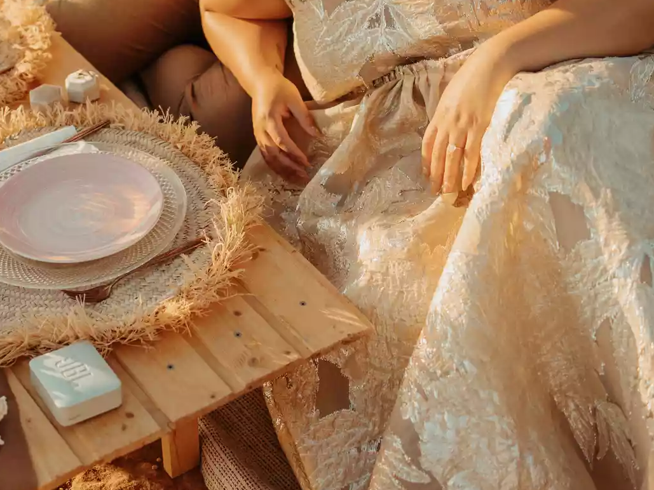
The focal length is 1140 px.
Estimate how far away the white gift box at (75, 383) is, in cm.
189.6
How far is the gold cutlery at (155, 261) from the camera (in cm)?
212.9
